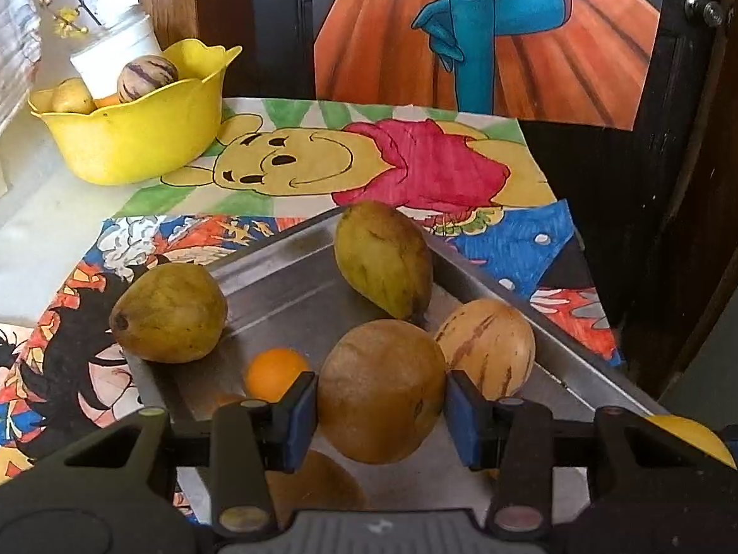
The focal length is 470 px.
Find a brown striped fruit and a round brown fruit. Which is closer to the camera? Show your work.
Brown striped fruit: at (488, 339), depth: about 20.1 cm
Round brown fruit: at (382, 376), depth: about 13.4 cm
Compare the depths: 13.4 < 20.1
Closer to the camera: round brown fruit
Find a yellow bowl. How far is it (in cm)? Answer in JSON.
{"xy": [148, 137], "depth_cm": 35.0}
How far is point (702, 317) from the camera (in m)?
0.712
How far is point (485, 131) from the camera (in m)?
0.495
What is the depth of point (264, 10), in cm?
65.1
